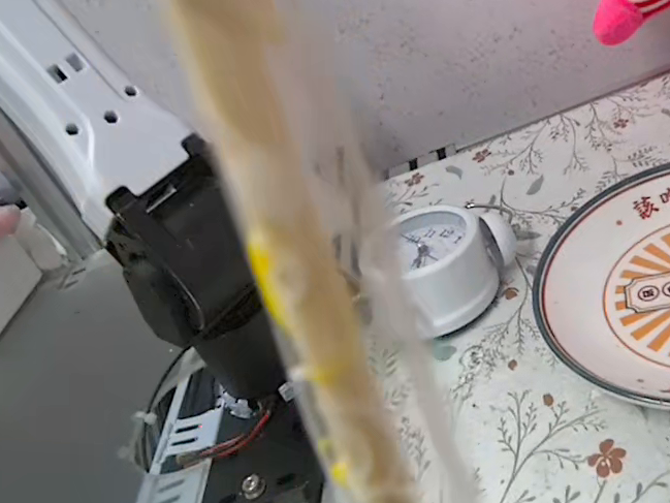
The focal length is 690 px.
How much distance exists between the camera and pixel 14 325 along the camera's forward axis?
0.73m

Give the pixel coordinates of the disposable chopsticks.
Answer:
(298,312)

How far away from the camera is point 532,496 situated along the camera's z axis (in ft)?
1.06

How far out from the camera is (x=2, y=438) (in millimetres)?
582

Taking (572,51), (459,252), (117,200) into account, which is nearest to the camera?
(117,200)

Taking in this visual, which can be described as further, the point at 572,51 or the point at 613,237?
the point at 572,51

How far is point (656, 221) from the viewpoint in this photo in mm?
419

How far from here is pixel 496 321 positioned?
1.408 ft

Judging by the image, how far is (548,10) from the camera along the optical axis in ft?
2.12

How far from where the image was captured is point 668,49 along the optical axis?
0.59 metres

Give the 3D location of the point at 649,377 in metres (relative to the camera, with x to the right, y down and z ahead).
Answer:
(0.162, 0.060, 0.329)

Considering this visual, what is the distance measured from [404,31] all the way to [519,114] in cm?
14.2

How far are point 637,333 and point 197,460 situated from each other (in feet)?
0.91

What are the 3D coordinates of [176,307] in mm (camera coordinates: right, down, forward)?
(-80, 28, 406)

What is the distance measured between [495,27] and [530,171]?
0.602ft

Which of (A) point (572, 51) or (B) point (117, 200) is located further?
(A) point (572, 51)

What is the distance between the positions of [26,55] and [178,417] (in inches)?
9.33

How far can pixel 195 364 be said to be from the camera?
1.789 feet
